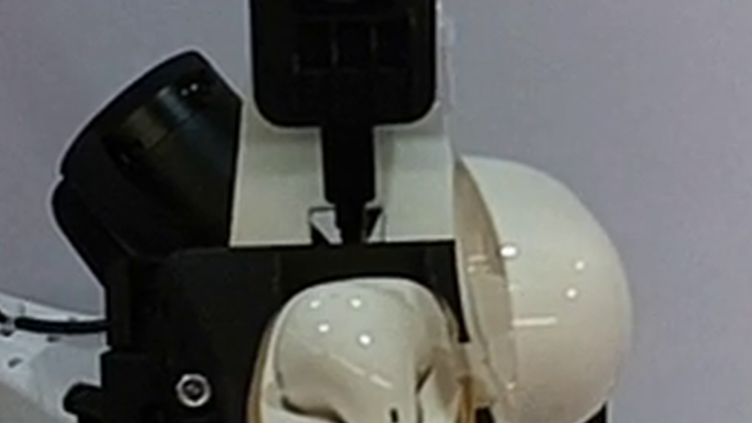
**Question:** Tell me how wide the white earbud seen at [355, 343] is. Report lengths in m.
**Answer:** The width of the white earbud seen at [355, 343] is 0.015m.

